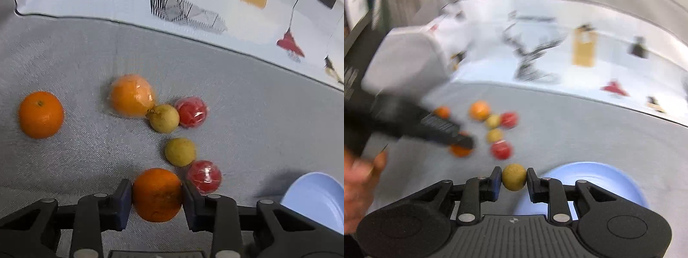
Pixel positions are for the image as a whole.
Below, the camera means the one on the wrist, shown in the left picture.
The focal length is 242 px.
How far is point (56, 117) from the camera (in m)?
0.181
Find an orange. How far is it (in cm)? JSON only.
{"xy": [157, 194], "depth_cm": 13.7}
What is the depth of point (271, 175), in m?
0.253
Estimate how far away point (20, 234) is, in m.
0.063
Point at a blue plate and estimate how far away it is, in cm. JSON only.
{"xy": [324, 202], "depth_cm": 25.5}
